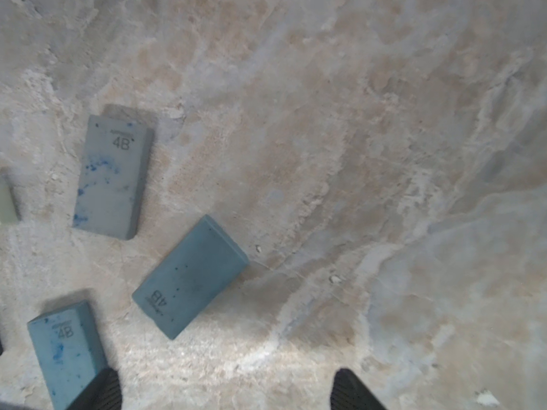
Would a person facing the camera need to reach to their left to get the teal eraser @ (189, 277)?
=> No
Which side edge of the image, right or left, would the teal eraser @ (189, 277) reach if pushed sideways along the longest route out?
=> Right
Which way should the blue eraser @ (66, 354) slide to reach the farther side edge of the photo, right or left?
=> Right
